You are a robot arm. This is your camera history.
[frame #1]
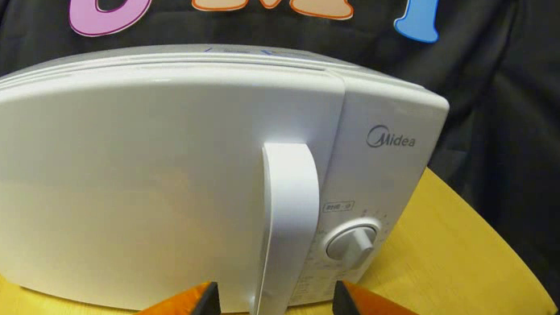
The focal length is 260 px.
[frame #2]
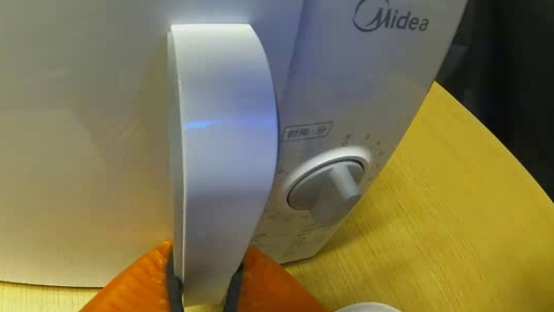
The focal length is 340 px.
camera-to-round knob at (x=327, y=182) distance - 0.149 metres
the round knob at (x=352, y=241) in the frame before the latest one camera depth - 0.164 metres
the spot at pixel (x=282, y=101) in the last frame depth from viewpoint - 0.108 metres
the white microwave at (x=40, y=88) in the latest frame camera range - 0.074 metres
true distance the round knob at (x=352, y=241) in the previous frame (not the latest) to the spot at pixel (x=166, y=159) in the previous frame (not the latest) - 0.133 metres
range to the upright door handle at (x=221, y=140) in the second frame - 0.070 metres
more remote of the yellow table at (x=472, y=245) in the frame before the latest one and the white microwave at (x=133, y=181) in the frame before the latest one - the yellow table
